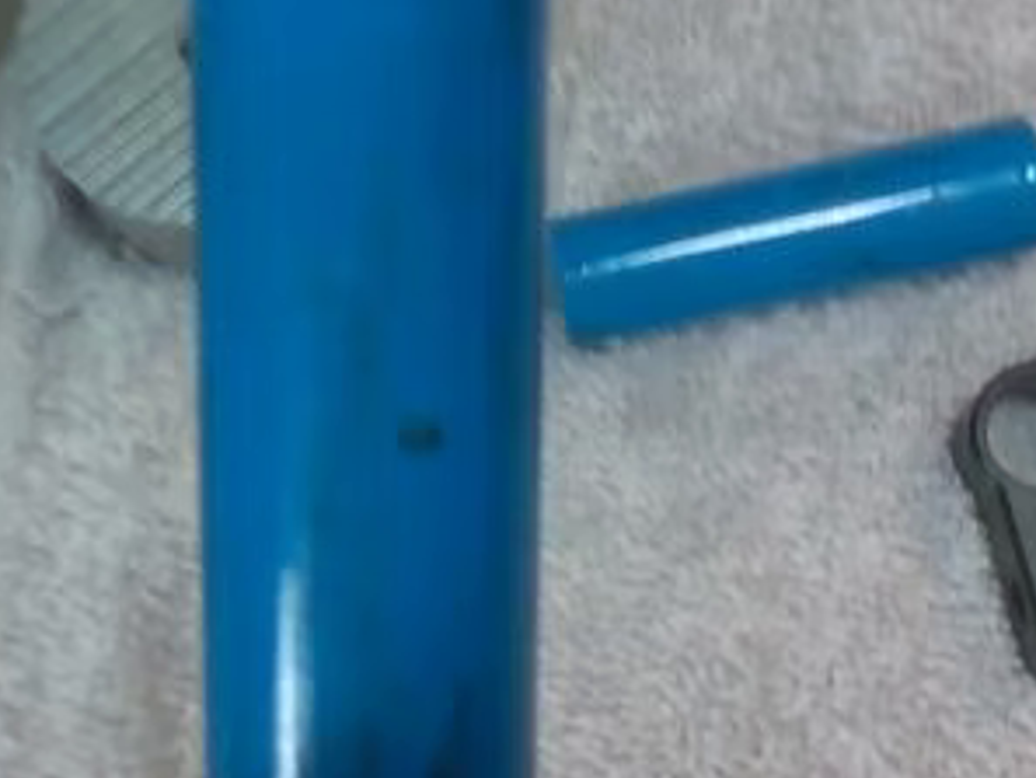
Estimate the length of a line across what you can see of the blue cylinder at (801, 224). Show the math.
Actual span: about 1.7 cm
Endpoints: (789, 167), (816, 290)
Span in the image = sqrt((816 - 789)^2 + (290 - 167)^2) = 126 px
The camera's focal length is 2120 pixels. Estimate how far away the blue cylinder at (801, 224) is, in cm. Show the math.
Depth = focal length * actual span / span in the image = 2120 * 1.7 / 126 = 28.6 cm
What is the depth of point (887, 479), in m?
0.287
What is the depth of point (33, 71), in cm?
29.0
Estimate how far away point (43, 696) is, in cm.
30.0
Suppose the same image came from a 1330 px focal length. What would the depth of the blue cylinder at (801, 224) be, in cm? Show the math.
Depth = focal length * actual span / span in the image = 1330 * 1.7 / 126 = 17.9 cm
